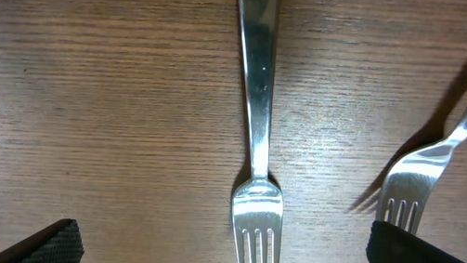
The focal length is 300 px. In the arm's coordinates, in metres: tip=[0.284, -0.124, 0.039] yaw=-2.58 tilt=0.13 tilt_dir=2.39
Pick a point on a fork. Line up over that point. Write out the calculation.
Fork: at (258, 98)
Spot straight below the gripper: (217, 144)
Gap right in the image ~ 0.016 m
Gap up in the image ~ 0.024 m
Image right, in the arm's axes = (cos(yaw), sin(yaw)) = (cos(-2.58), sin(-2.58)) = (-0.846, -0.533)
Image up, in the arm's axes = (-sin(yaw), cos(yaw)) = (0.533, -0.846)
Move = gap right * image right + gap up * image up = 0.016 * (-0.846, -0.533) + 0.024 * (0.533, -0.846) = (-0.001, -0.029) m
Target = tip + move = (0.284, -0.124) + (-0.001, -0.029) = (0.283, -0.153) m
Length of the move = sqrt((-0.001)**2 + (-0.029)**2) = 0.029 m
Already lined up (within 0.02 m)? 0.029 >= 0.02, so no
